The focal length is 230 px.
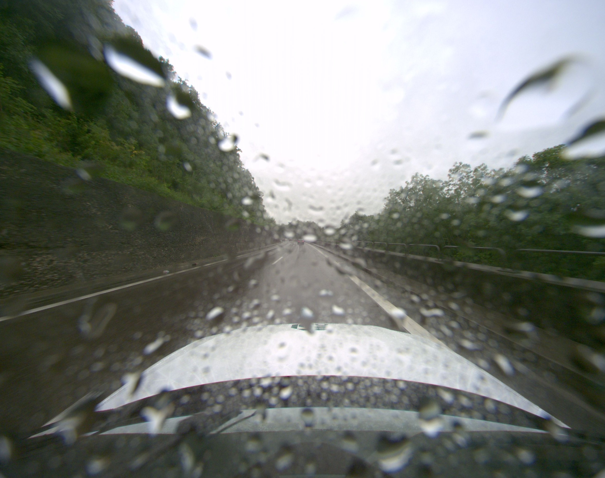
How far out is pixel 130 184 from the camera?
12343 mm

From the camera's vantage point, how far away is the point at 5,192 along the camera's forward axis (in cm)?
630

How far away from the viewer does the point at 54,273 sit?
693 cm

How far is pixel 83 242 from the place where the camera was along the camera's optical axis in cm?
805

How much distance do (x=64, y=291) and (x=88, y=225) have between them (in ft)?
9.20

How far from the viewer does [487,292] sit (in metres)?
4.20

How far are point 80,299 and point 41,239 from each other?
2635 mm

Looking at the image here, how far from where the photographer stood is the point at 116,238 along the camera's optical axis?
943 cm

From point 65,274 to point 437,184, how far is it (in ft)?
97.8

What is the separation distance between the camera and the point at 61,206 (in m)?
7.68

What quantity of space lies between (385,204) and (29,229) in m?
33.4

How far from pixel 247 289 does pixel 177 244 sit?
922cm

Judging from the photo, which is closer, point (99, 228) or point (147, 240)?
point (99, 228)

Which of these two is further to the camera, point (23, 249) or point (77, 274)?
point (77, 274)

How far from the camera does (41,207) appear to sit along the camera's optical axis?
23.1 feet

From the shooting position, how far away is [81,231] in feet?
26.5

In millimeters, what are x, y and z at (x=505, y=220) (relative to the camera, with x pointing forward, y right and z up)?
(14754, 12974, 1130)

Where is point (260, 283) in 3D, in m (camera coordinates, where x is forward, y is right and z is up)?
(7.96, -1.63, -1.58)

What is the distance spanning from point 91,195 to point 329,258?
13.3m

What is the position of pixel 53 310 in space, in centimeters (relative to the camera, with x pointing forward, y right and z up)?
(506, -567, -160)

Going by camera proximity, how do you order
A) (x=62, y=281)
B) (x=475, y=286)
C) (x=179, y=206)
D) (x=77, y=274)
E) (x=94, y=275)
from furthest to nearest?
(x=179, y=206) → (x=94, y=275) → (x=77, y=274) → (x=62, y=281) → (x=475, y=286)

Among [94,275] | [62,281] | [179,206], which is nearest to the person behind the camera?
[62,281]

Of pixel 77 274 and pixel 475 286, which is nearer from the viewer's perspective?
pixel 475 286
